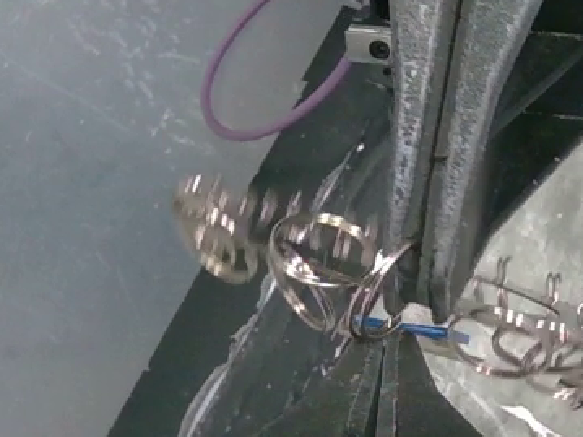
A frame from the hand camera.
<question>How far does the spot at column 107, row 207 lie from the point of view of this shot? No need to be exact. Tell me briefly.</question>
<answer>I'd estimate 55 cm.</answer>
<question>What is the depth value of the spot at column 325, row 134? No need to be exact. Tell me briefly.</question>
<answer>That's 50 cm.</answer>
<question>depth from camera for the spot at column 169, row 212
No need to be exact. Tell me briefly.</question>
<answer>53 cm, roughly.</answer>
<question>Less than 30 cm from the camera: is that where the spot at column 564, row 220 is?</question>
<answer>No</answer>
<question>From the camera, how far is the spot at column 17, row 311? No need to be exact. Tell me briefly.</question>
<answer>About 55 cm.</answer>
